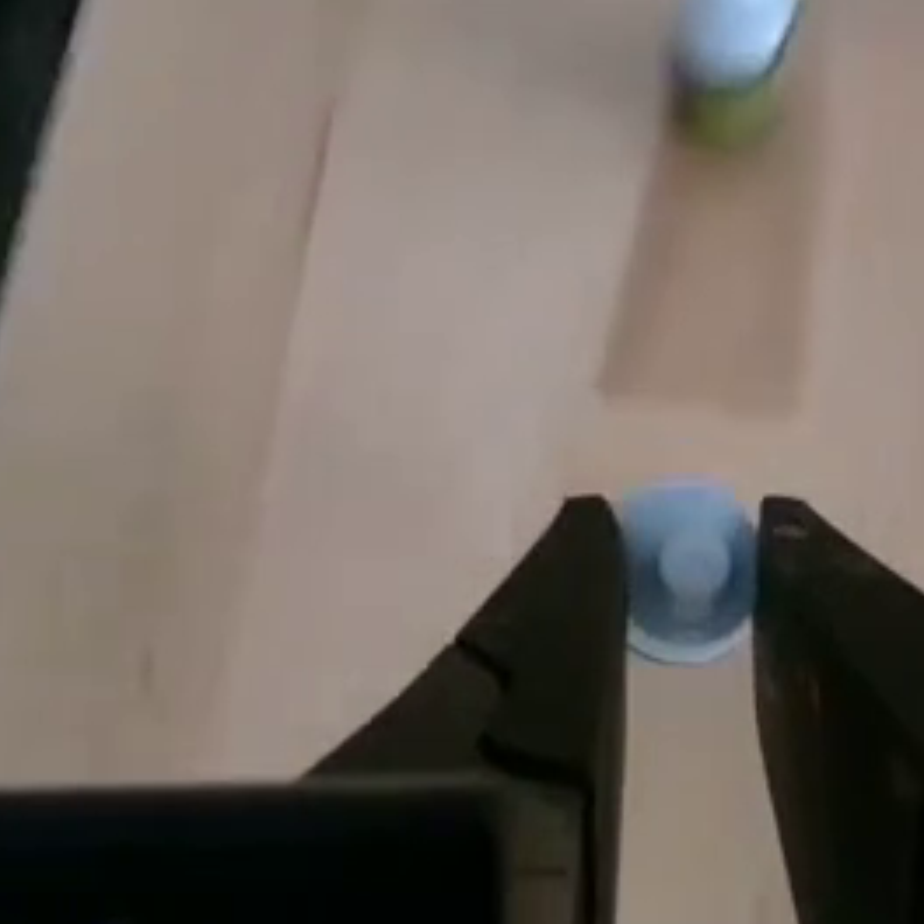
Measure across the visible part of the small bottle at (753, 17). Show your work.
Real span ≈ 1.6 cm
Edges: (684, 4), (794, 26)
Span in the image = sqrt((794 - 684)^2 + (26 - 4)^2) = 112 px
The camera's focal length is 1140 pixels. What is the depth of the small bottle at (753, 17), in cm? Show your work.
Distance from the camera = focal length * real span / span in the image = 1140 * 1.6 / 112 = 16.3 cm
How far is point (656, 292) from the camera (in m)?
0.182
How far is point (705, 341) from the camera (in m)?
0.179
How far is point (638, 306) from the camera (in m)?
0.181
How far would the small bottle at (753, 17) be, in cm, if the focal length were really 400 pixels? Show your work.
Distance from the camera = focal length * real span / span in the image = 400 * 1.6 / 112 = 5.7 cm
